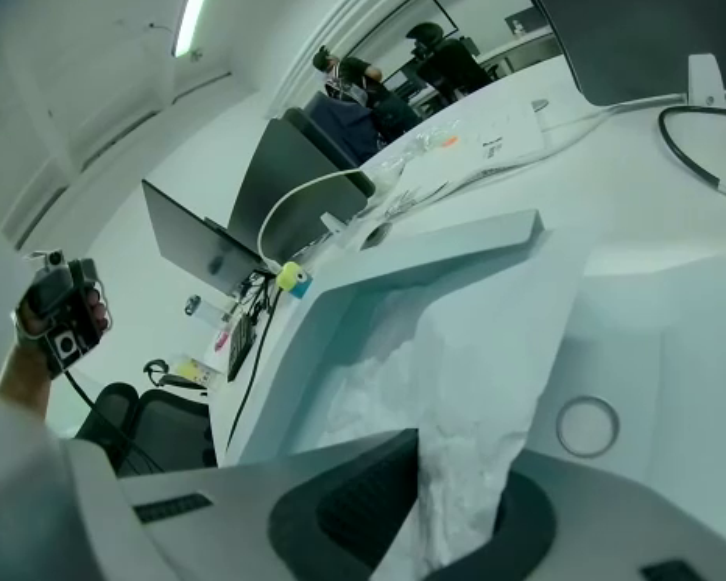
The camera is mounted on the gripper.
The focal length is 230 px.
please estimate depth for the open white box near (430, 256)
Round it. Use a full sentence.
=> Measured from the camera, the open white box near (430, 256) is 0.13 m away.
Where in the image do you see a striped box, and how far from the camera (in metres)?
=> I can't see the striped box here.
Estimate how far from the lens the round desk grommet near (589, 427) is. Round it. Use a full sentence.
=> The distance from the camera to the round desk grommet near (589, 427) comes out to 0.06 m.
